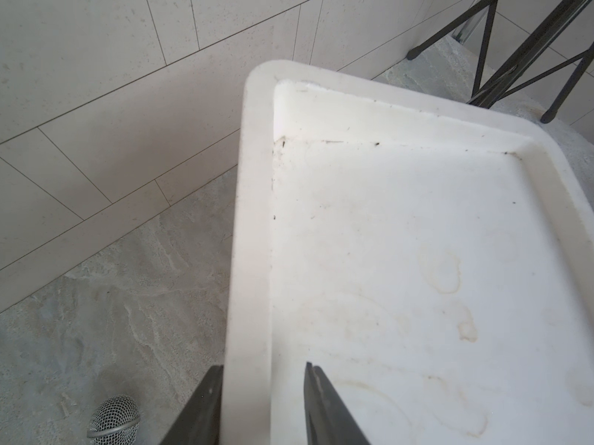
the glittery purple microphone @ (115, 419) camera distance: 22.7cm
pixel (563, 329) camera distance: 14.1cm
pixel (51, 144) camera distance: 20.5cm
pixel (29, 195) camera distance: 21.7cm
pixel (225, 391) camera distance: 7.1cm
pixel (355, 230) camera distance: 13.8cm
